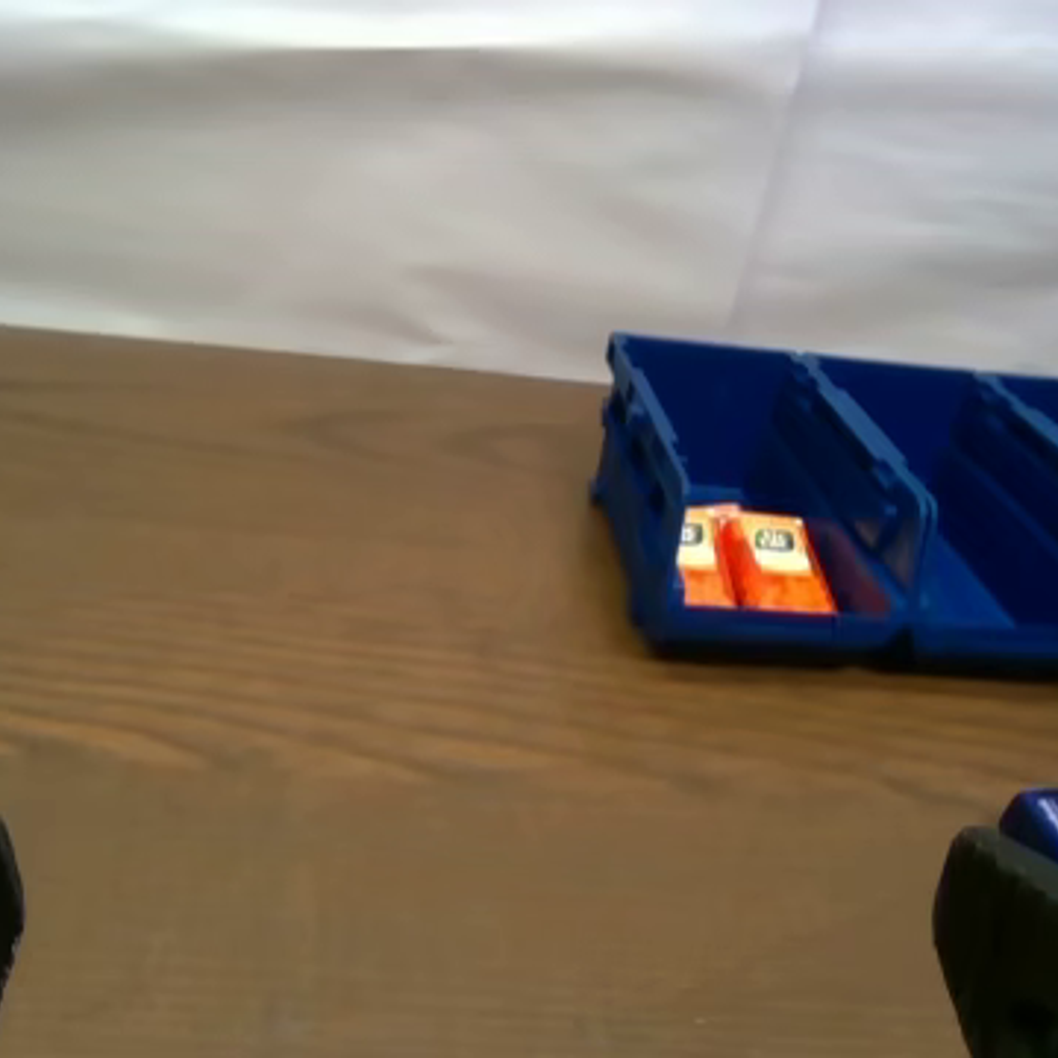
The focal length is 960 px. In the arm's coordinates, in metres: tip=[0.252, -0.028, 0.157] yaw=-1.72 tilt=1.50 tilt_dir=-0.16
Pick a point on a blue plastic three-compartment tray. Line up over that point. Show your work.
Blue plastic three-compartment tray: at (1050, 527)
Going straight down, the gripper lands: below the picture
Error right in the picture ≈ 0.261 m
Error up in the picture ≈ 0.316 m
Picture right, in the arm's axes = (cos(yaw), sin(yaw)) = (cos(-1.72), sin(-1.72)) = (-0.149, -0.989)
Picture up, in the arm's axes = (-sin(yaw), cos(yaw)) = (0.989, -0.149)
Move = error right × picture right + error up × picture up = 0.261 × (-0.149, -0.989) + 0.316 × (0.989, -0.149) = (0.274, -0.305) m
Target = tip + move = (0.252, -0.028) + (0.274, -0.305) = (0.526, -0.333) m
Length of the move = √(0.274² + (-0.305)²) = 0.410 m
Lined up before moving (within 0.02 m)? 0.410 ≥ 0.02, so no
